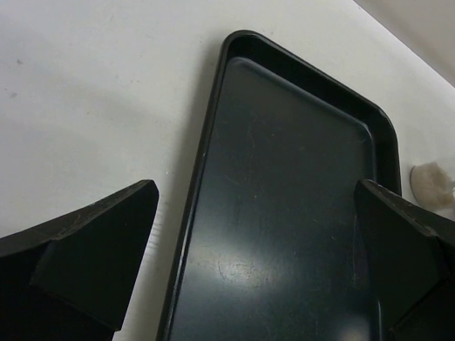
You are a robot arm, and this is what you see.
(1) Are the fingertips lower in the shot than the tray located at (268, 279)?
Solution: no
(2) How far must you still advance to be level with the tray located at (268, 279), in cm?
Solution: 1.0 cm
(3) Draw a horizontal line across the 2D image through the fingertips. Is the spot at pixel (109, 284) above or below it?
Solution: below
